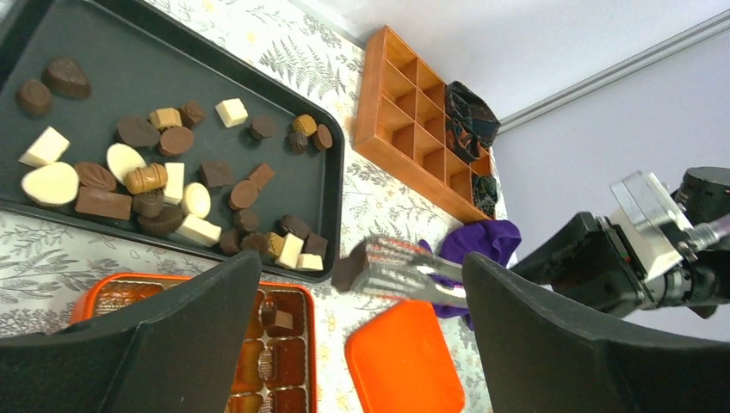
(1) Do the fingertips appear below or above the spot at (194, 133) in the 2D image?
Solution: below
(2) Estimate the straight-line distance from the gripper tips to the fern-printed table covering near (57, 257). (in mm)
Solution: 266 millimeters
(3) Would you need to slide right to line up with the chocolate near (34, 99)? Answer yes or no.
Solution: no
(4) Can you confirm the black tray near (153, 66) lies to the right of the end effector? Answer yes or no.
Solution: no
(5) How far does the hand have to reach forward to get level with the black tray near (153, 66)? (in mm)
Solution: 274 millimeters
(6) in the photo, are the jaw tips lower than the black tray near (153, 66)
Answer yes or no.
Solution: yes
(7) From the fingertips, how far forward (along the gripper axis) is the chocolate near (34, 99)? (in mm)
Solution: 168 millimeters
